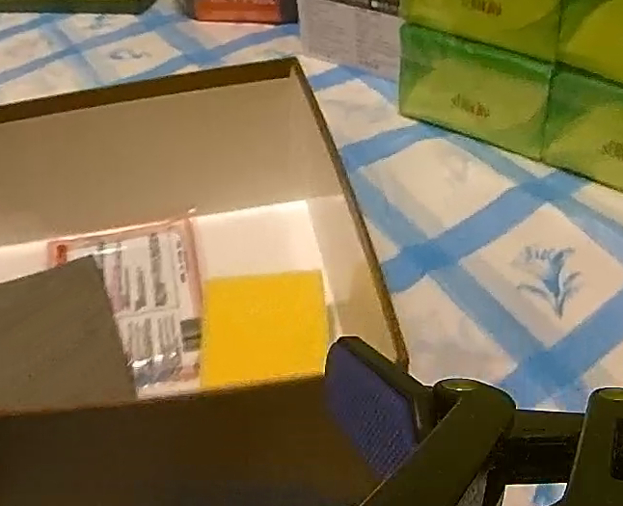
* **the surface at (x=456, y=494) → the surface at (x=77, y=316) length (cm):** 38.7
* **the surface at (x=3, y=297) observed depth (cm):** 44.0
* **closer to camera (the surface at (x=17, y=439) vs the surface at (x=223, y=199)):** surface at (x=17, y=439)
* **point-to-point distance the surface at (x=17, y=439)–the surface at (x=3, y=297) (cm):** 20.2
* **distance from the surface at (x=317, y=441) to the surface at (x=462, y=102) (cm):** 33.9
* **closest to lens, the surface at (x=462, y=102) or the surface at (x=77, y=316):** surface at (x=77, y=316)
